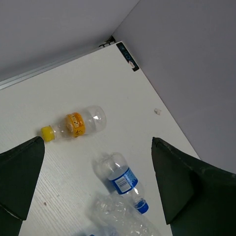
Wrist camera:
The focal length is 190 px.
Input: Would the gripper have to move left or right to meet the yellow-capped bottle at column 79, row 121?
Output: left
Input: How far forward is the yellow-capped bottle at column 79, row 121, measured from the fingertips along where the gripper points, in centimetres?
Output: 18.3
